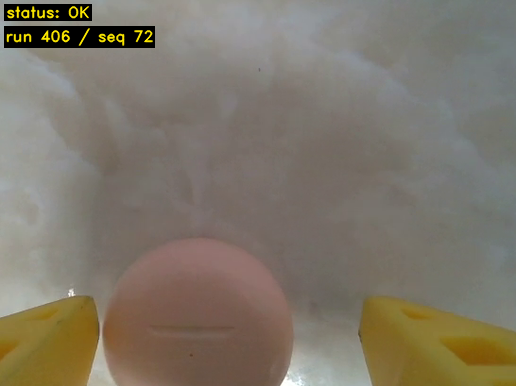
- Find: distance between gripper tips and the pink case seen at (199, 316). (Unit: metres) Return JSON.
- {"value_m": 0.008}
